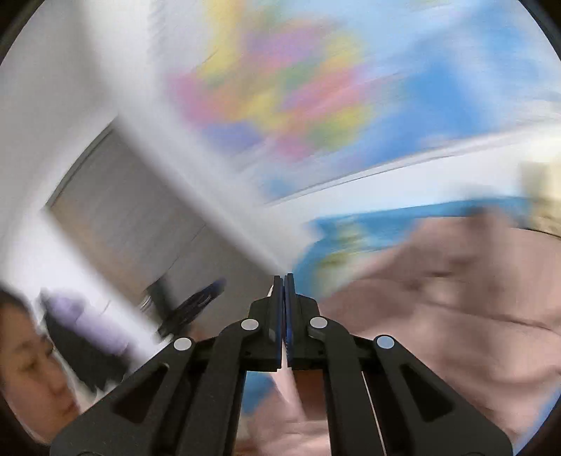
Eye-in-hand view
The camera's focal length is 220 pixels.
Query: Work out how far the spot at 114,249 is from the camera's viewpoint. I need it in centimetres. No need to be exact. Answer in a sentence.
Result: The spot at 114,249 is at a depth of 110 centimetres.
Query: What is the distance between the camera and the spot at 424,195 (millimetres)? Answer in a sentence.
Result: From the viewpoint of this photo, the spot at 424,195 is 313 millimetres away.
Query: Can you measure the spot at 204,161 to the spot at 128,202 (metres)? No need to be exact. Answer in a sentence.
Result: The estimated distance from the spot at 128,202 to the spot at 204,161 is 0.76 metres.
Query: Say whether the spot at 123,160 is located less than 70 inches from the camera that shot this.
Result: yes
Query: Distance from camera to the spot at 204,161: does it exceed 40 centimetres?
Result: yes
